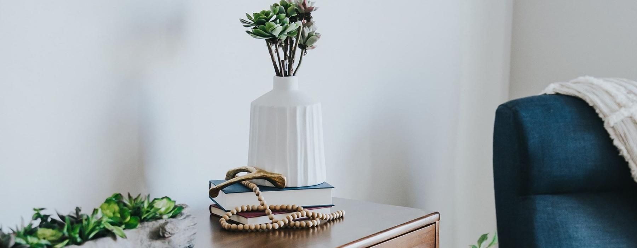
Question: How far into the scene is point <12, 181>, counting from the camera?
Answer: The camera's distance to point <12, 181> comes out to 140 centimetres.

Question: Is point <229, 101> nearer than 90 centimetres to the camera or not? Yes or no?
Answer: No.

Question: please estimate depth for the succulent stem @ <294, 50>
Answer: From the lens, the succulent stem @ <294, 50> is about 163 centimetres away.

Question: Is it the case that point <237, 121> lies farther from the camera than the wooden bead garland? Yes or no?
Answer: Yes.

